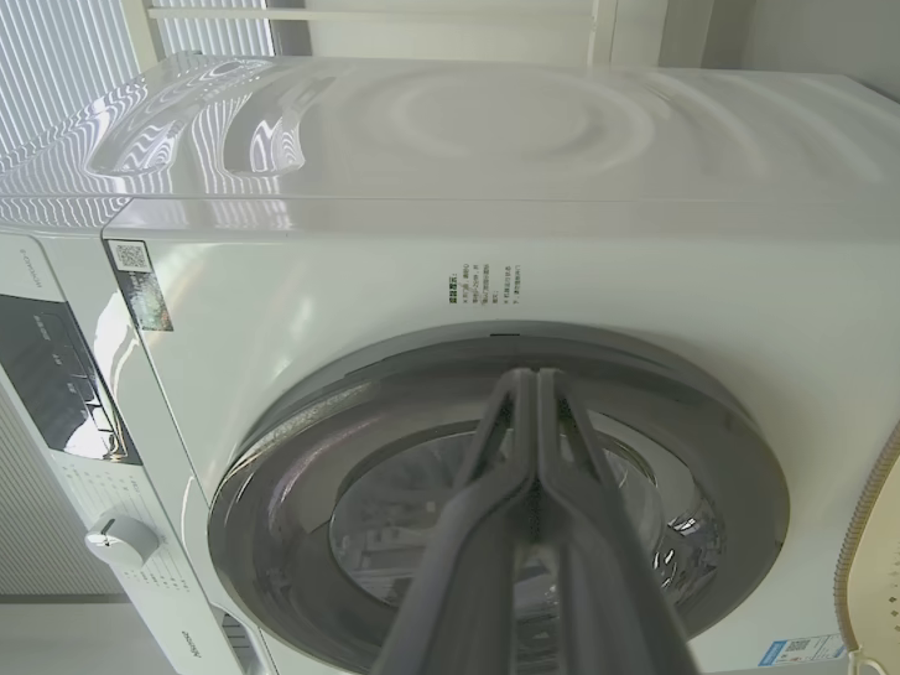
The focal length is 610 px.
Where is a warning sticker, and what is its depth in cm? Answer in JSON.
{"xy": [126, 250], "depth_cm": 35.3}
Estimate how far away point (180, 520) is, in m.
0.495
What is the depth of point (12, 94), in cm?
113.9
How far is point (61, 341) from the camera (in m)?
0.391
